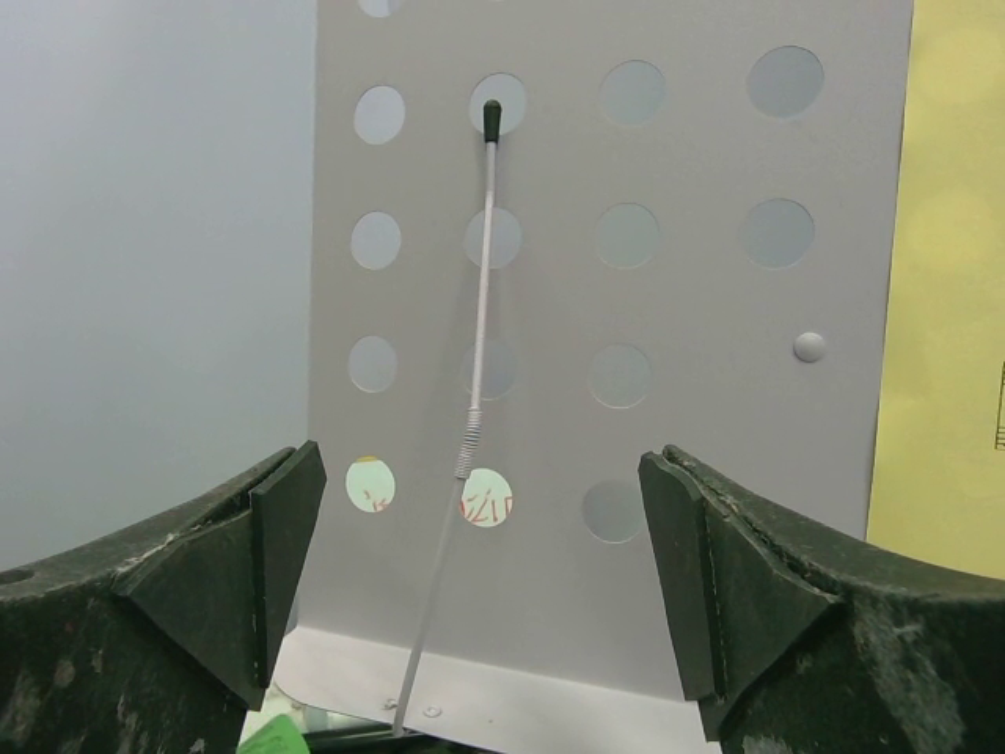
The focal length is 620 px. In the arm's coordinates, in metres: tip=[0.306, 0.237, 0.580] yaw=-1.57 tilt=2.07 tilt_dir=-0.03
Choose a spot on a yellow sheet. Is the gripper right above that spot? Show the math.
Yellow sheet: at (936, 511)
Spot straight below the gripper: (511, 727)
Error right in the image ≈ 0.120 m
Error up in the image ≈ 0.009 m
Image right, in the arm's axes = (cos(yaw), sin(yaw)) = (cos(-1.57), sin(-1.57)) = (0.001, -1.000)
Image up, in the arm's axes = (-sin(yaw), cos(yaw)) = (1.000, 0.001)
Move = error right * image right + error up * image up = 0.120 * (0.001, -1.000) + 0.009 * (1.000, 0.001) = (0.009, -0.120) m
New position = tip + move = (0.306, 0.237) + (0.009, -0.120) = (0.315, 0.117) m
Length of the move = sqrt(0.009^2 + (-0.120)^2) = 0.120 m
Lined up (within 0.02 m)? 0.120 >= 0.02, so no
